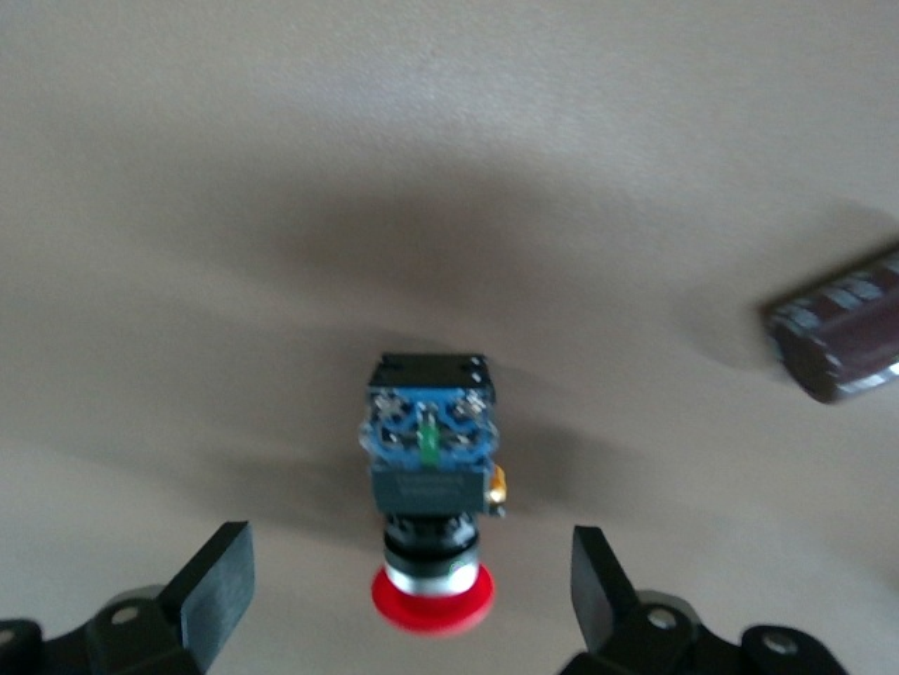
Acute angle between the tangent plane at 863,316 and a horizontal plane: 26 degrees
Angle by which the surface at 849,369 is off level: 10 degrees
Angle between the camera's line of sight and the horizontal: 72 degrees
